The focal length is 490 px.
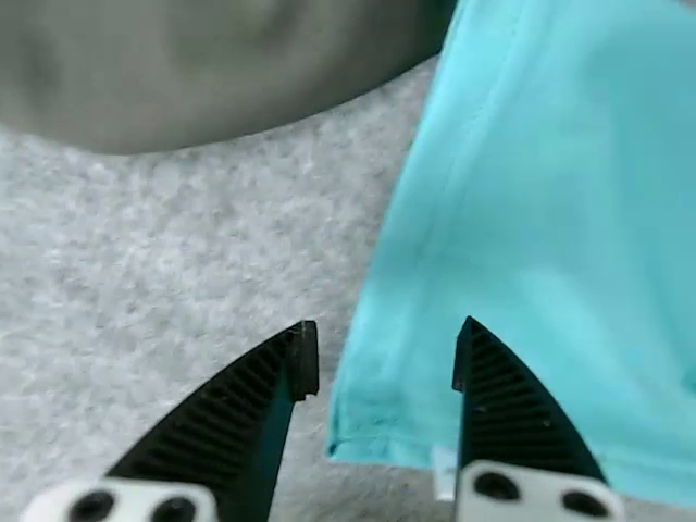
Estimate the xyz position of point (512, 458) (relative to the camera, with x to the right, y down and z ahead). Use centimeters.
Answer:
(2.9, 3.3, 8.1)

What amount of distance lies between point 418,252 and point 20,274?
0.410 feet

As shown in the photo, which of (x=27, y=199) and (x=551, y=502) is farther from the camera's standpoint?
(x=27, y=199)

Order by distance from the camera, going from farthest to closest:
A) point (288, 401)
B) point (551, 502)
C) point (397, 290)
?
point (397, 290), point (288, 401), point (551, 502)

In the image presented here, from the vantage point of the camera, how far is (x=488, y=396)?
9.7 cm

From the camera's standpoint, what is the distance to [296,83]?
0.411 ft

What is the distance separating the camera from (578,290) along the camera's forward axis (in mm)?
157

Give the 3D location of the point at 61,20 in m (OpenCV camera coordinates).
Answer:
(-0.064, -0.055, 0.116)

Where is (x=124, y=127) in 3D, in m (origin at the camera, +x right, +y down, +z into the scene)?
(-0.055, -0.033, 0.130)

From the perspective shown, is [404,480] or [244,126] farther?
[404,480]

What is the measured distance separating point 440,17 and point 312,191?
0.055 m

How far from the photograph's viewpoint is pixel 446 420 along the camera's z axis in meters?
0.181

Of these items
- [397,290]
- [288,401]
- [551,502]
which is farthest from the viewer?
[397,290]

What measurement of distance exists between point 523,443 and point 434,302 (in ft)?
0.255

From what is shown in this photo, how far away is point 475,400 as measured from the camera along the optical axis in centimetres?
9.6

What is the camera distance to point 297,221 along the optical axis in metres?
0.147

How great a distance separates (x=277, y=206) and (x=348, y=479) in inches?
4.84

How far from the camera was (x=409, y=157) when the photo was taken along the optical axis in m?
0.136

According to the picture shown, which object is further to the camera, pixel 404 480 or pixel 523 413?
pixel 404 480

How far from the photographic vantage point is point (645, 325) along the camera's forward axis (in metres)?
0.163

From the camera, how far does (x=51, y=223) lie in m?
0.148

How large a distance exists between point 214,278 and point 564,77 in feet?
0.373

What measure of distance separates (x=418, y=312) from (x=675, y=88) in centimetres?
9.3
